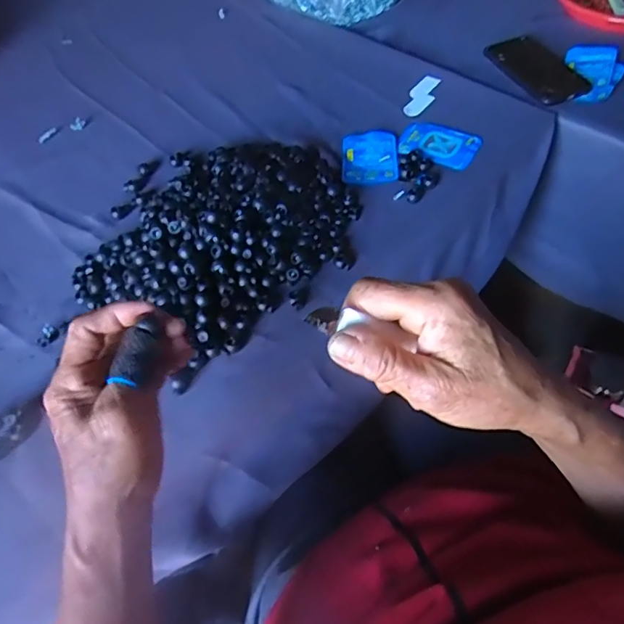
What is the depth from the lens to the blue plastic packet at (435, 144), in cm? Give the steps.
Edge pixels: (401, 134), (475, 155)
True span parallel to the image plane ~ 9.2 cm
Span in pixels = sqrt((475 - 401)**2 + (155 - 134)**2) = 77 px
Focal length ~ 520 px
Depth = focal length * true span / span in pixels = 520 * 9.2 / 77 = 62.1 cm
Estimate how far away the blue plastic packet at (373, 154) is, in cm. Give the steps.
Edge pixels: (342, 158), (397, 158)
True span parallel to the image plane ~ 6.6 cm
Span in pixels = 397 - 342 = 55 px
Depth = focal length * true span / span in pixels = 520 * 6.6 / 55 = 62.4 cm
